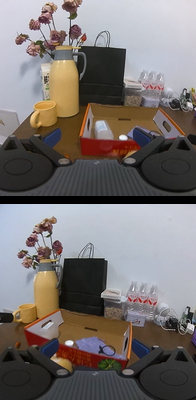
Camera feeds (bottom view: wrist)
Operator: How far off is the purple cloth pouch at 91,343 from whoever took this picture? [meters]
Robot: approximately 0.369 m
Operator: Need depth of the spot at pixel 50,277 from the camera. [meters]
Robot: approximately 0.521 m
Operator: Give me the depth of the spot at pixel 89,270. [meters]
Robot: approximately 0.584 m
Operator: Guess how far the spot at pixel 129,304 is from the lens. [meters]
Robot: approximately 0.636 m
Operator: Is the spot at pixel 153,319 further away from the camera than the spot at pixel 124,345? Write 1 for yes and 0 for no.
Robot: 1
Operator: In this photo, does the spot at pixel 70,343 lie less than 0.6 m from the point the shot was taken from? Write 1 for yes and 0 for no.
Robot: 1
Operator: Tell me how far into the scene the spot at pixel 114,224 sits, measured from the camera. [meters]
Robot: approximately 0.587 m
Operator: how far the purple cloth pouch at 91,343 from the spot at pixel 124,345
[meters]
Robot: approximately 0.116 m
